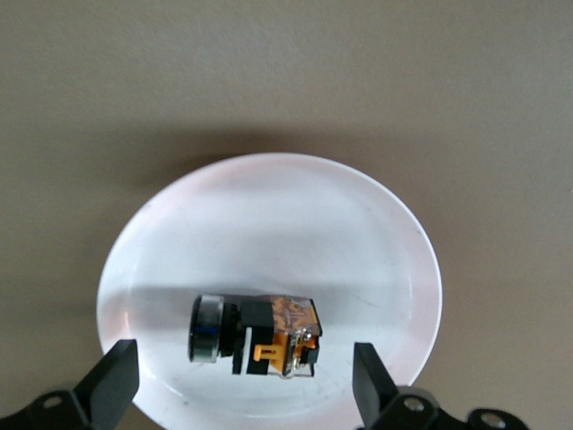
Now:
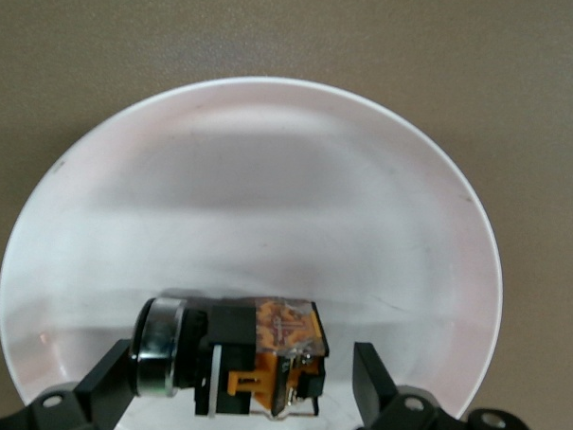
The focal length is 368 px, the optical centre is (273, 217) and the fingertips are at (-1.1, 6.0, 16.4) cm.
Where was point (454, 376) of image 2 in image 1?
[411, 350]
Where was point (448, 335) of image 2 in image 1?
[407, 324]
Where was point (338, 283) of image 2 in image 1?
[329, 285]
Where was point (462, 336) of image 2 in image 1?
[417, 325]
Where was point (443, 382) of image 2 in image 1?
[404, 355]
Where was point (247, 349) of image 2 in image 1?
[268, 330]
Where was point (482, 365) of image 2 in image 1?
[430, 342]
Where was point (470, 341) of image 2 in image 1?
[421, 327]
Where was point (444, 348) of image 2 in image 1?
[404, 332]
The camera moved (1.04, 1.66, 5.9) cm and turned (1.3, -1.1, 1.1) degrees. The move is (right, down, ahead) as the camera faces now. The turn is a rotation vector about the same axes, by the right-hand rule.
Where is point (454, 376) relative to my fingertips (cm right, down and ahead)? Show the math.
Same point in image 1: (411, 350)
Lens distortion: small
Without the rotation = (411, 350) rotated by (-1.3, 1.1, -1.1) degrees = (423, 358)
Parallax in x = 423 − 454 = -31 px
Pixels from centre = 423 − 273 = 150 px
Depth = (focal length × move right − pixels from centre × move ahead) ÷ parallax = (368 × 1.04 − 150 × 5.9) ÷ (-31) = (382.72 − 885) ÷ (-31) = -502.28 ÷ (-31) = 16.2 cm
Right of the camera ≈ 8.1 cm
Down from the camera ≈ 7.1 cm
Offset = (right, down, depth) − fingertips = (8.1, 7.1, 16.2) − (-1.1, 6.0, 16.4) = (9.2, 1.1, -0.2) cm
If I closed now, would that point be between the fingertips? no
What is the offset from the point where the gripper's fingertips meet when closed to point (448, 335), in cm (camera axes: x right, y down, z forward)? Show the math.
Same point in image 1: (407, 324)
Lens distortion: small
Without the rotation = (407, 324) rotated by (-1.3, 1.1, -1.1) degrees = (418, 331)
Parallax in x = 418 − 448 = -30 px
Pixels from centre = 418 − 273 = 145 px
Depth = (focal length × move right − pixels from centre × move ahead) ÷ parallax = (368 × 1.04 − 145 × 5.9) ÷ (-30) = (382.72 − 855.5) ÷ (-30) = -472.78 ÷ (-30) = 15.8 cm
Right of the camera = (x − centre x) × depth ÷ focal length = (448 − 273) × 15.8 ÷ 368 = 7.5 cm
Down from the camera = (y − centre y) × depth ÷ focal length = (335 − 217) × 15.8 ÷ 368 = 5.1 cm
Offset = (right, down, depth) − fingertips = (7.5, 5.1, 15.8) − (-1.1, 6.0, 16.4) = (8.6, -0.9, -0.6) cm
If I closed now, would that point be between the fingertips? no
